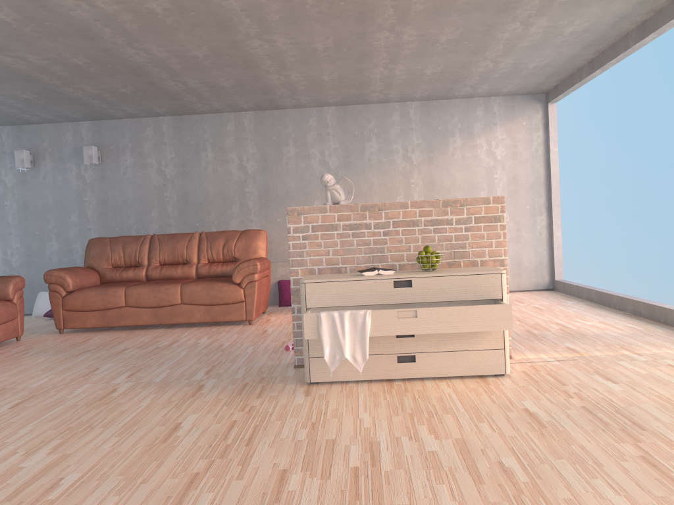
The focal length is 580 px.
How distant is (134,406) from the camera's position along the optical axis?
3145 mm

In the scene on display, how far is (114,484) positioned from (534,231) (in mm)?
6276

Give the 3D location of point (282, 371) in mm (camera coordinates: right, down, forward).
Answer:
(-353, 768, 3754)

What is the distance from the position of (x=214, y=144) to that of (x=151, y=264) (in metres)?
1.88

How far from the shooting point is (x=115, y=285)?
19.5ft

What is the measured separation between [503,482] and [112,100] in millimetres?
5975

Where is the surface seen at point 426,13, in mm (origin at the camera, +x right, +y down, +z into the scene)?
(664, -1781, 4345)

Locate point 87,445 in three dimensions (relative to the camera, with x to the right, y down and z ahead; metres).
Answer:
(-1.09, 0.85, 2.56)

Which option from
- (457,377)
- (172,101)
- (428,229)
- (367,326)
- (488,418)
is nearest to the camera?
(488,418)

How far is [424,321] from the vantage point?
313 cm

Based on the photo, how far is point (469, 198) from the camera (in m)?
3.75

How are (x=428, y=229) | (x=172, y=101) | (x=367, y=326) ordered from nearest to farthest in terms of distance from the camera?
1. (x=367, y=326)
2. (x=428, y=229)
3. (x=172, y=101)

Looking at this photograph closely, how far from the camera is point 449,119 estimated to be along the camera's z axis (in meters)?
7.34

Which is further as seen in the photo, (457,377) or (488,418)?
(457,377)

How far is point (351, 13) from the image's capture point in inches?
168

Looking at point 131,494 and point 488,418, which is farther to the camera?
point 488,418

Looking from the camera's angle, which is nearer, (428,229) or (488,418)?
(488,418)

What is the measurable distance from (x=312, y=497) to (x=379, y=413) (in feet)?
2.96

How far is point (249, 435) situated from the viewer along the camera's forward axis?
2.58m

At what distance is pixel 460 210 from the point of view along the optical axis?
3759 millimetres

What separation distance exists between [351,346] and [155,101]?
4.67m

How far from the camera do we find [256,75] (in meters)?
5.77

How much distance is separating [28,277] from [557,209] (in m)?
6.83
